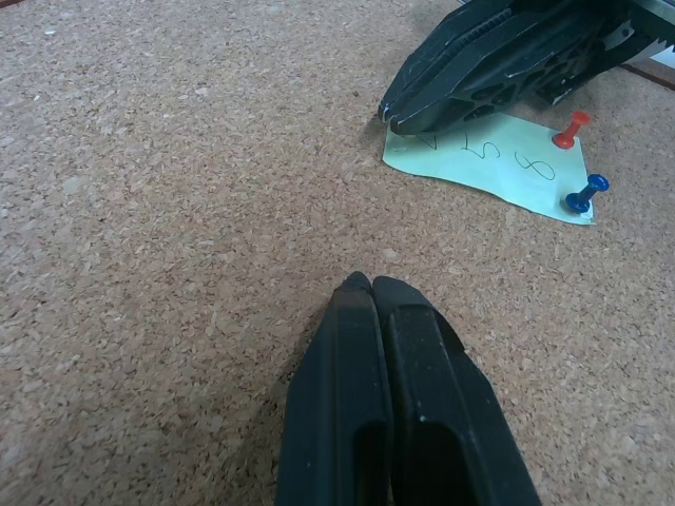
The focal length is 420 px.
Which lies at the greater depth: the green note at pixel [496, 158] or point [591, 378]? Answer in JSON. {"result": "green note at pixel [496, 158]"}
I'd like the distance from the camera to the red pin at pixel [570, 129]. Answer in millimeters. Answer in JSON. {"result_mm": 156}
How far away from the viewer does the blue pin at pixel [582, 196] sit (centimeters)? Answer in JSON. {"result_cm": 13.6}
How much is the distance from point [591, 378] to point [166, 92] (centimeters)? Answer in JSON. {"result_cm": 15.4}
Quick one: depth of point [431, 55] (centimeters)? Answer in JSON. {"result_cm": 13.1}
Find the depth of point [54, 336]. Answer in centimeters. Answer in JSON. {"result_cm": 8.9}
